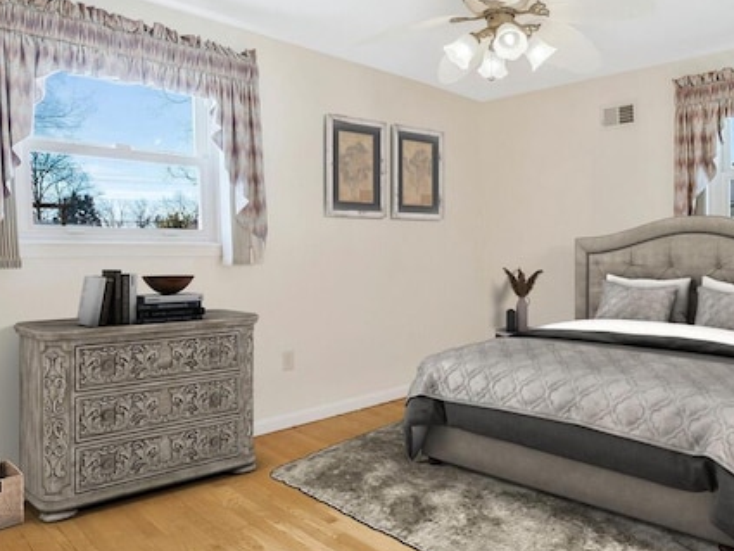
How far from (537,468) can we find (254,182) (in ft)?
7.41

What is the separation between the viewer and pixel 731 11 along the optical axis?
131 inches

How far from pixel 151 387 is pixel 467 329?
9.69 feet

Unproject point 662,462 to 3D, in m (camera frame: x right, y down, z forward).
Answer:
(1.09, 0.69, 2.27)

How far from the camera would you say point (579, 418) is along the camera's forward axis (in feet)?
8.29

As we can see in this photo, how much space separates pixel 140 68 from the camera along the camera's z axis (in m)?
3.40

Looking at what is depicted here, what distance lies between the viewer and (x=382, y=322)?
472 centimetres

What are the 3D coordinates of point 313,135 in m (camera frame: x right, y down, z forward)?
(-0.35, -0.93, 4.23)

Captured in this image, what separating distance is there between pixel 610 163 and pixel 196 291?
302 cm

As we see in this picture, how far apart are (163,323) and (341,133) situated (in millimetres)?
1934

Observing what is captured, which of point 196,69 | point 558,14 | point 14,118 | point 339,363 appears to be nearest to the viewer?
point 558,14

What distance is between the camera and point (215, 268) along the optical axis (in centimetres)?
379

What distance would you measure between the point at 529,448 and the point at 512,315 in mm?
2081

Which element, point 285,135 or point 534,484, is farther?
point 285,135

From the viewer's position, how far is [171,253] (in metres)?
3.63

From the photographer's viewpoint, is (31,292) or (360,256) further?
(360,256)

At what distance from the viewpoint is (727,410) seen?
218 centimetres

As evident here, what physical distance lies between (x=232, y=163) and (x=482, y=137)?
2504 mm

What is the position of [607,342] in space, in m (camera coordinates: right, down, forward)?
(1.27, 0.36, 3.24)

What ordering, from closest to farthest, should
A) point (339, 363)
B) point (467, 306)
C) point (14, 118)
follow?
point (14, 118) < point (339, 363) < point (467, 306)

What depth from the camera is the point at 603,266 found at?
14.4ft

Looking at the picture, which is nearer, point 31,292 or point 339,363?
point 31,292

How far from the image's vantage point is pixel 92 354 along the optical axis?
9.39ft
